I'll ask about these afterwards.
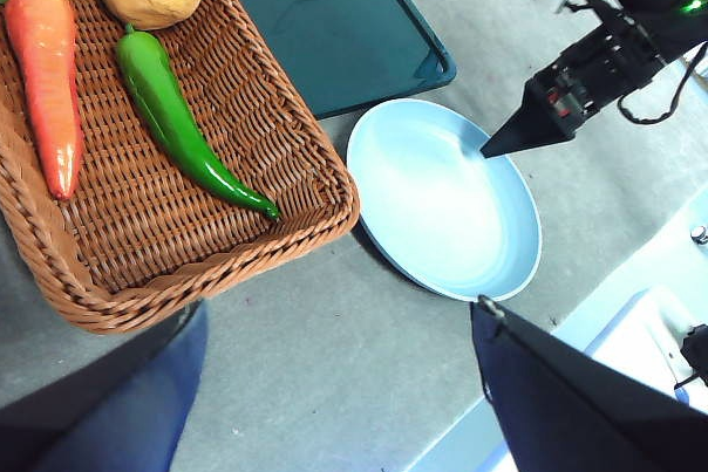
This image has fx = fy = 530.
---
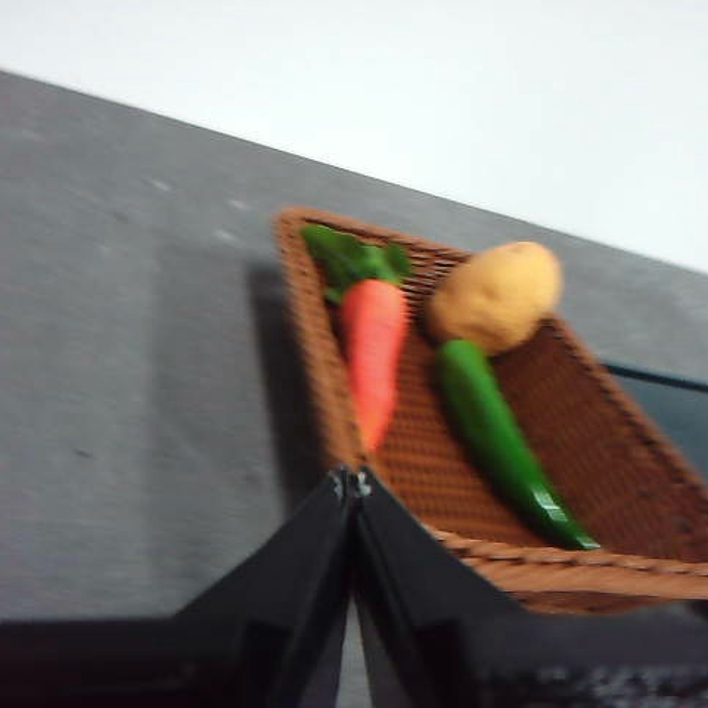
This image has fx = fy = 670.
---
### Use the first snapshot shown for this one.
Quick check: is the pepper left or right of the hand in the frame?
left

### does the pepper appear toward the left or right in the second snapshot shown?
right

